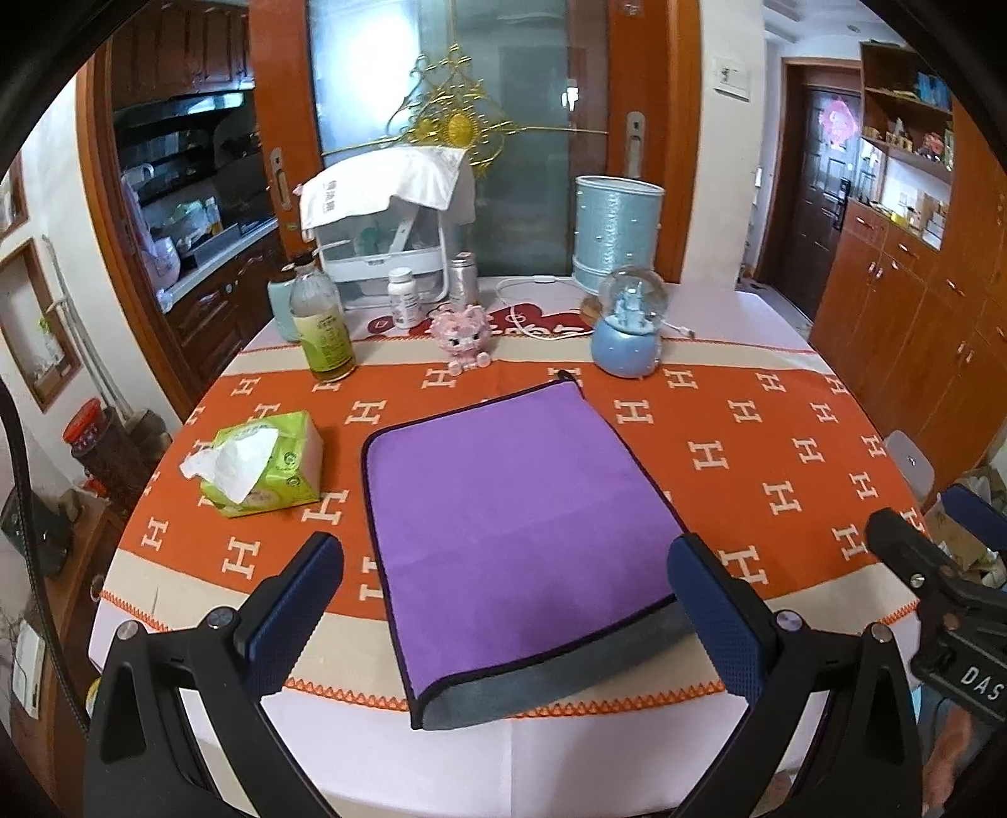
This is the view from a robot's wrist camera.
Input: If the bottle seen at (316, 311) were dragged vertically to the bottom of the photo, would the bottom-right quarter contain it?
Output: no
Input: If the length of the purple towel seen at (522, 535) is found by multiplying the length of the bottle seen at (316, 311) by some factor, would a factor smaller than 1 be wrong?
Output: yes
